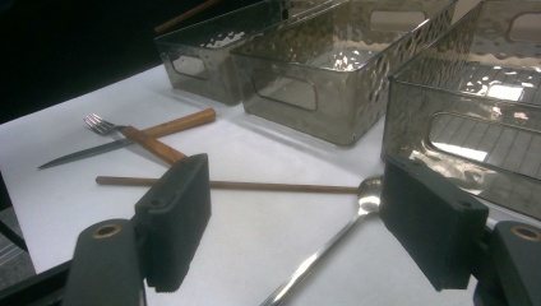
Verify: the table at (249, 249) has smaller depth from the camera than the spot at pixel (151, 205).
no
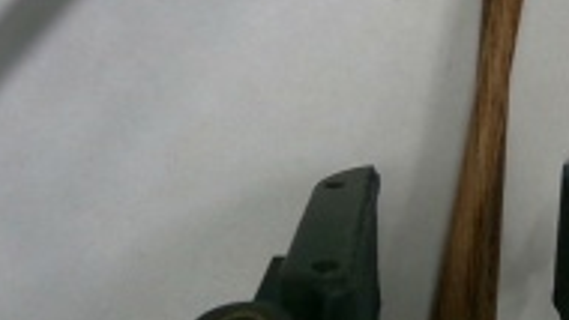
Verify: the spot at pixel (351, 210) has smaller depth from the camera than the chopsticks at (471, 219).
yes
